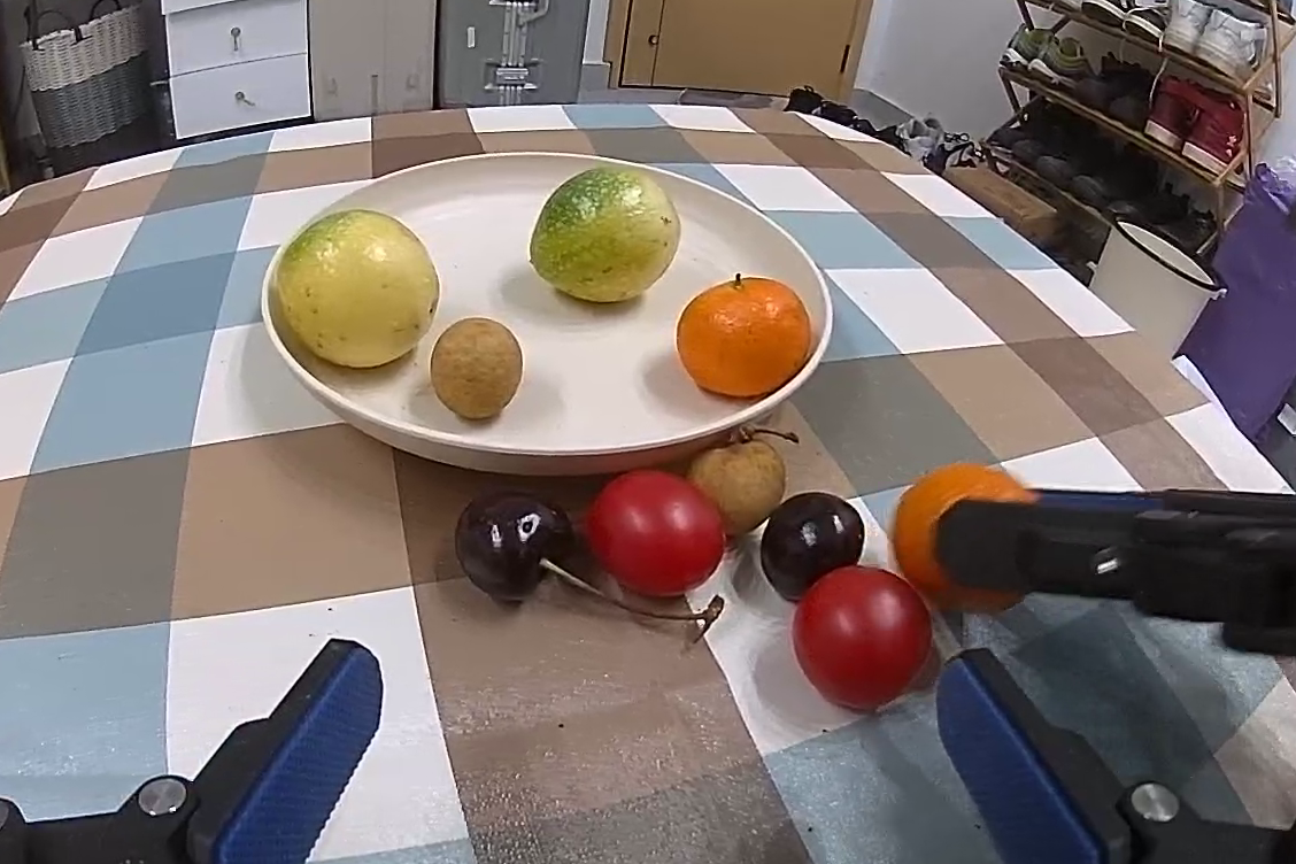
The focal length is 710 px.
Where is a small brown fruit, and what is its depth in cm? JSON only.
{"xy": [476, 367], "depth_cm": 18.7}
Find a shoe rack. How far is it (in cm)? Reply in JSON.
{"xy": [1203, 67], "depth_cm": 90.8}
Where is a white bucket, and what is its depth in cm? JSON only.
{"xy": [1151, 279], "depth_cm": 98.1}
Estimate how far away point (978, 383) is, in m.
0.266
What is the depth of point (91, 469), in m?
0.168
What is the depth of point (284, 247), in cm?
21.8
